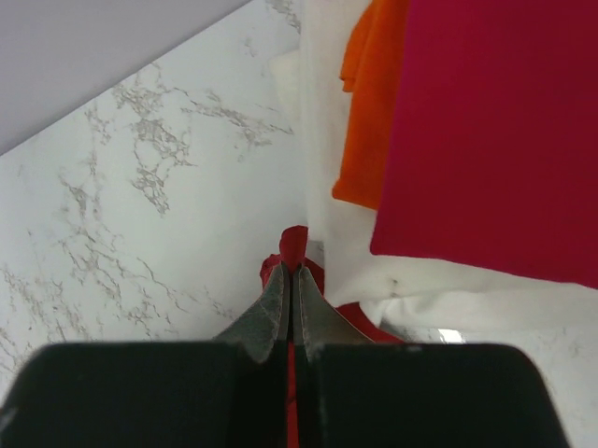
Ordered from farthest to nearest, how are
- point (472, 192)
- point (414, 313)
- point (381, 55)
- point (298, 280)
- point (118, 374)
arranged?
point (414, 313)
point (381, 55)
point (472, 192)
point (298, 280)
point (118, 374)

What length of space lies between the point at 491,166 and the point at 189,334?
0.275 meters

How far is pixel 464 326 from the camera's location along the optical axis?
231 mm

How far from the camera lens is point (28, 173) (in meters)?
0.372

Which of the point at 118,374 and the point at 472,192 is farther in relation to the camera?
the point at 472,192

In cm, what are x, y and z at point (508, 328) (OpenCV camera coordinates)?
(12.9, 6.3, 22.1)

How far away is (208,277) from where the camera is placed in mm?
319

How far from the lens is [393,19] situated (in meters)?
0.188

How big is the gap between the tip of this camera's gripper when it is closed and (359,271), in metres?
0.081

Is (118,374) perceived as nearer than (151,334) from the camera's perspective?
Yes

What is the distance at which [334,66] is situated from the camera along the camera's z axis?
230 millimetres

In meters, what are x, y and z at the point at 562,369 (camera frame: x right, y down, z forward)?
(0.185, 0.101, 0.251)

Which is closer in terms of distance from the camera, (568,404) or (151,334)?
(568,404)

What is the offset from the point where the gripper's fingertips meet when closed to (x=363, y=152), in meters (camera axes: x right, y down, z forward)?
(0.037, -0.059, 0.046)

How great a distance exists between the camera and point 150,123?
33.9 cm

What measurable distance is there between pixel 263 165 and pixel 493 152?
0.652 ft

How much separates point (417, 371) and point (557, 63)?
15.9 cm

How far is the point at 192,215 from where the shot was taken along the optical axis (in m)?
0.325

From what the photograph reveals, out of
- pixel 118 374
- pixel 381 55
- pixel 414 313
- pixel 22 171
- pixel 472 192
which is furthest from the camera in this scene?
pixel 22 171

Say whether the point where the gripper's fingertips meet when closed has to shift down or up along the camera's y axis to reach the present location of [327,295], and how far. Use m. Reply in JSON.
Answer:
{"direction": "down", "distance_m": 0.024}

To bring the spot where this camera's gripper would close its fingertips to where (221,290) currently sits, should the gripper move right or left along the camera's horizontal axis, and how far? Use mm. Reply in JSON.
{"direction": "left", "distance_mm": 63}

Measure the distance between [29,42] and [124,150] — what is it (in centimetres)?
10.6

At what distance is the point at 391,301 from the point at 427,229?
113mm

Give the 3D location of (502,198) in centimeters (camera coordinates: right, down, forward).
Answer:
(8.1, -1.0, 14.3)

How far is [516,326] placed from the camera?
219 millimetres

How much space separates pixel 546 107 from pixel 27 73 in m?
0.370

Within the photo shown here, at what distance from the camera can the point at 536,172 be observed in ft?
0.459
